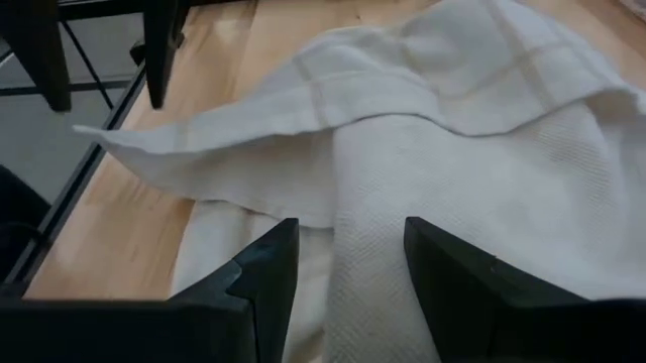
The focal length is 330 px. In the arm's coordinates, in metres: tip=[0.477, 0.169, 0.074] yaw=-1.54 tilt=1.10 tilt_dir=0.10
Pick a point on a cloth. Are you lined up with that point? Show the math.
Cloth: pixel (451, 117)
Going straight down, the gripper lands at: (354, 249)
Offset right in the picture ≈ 0.058 m
Offset up in the picture ≈ 0.087 m
Picture right, in the arm's axes = (cos(yaw), sin(yaw)) = (cos(-1.54), sin(-1.54)) = (0.031, -1.000)
Picture up, in the arm's axes = (-sin(yaw), cos(yaw)) = (1.000, 0.031)
Move = offset right × picture right + offset up × picture up = 0.058 × (0.031, -1.000) + 0.087 × (1.000, 0.031) = (0.089, -0.055) m
Target = tip + move = (0.477, 0.169) + (0.089, -0.055) = (0.566, 0.114) m
Distance to move = √(0.089² + (-0.055)²) = 0.105 m
Lined up (within 0.02 m)? 0.105 ≥ 0.02, so no
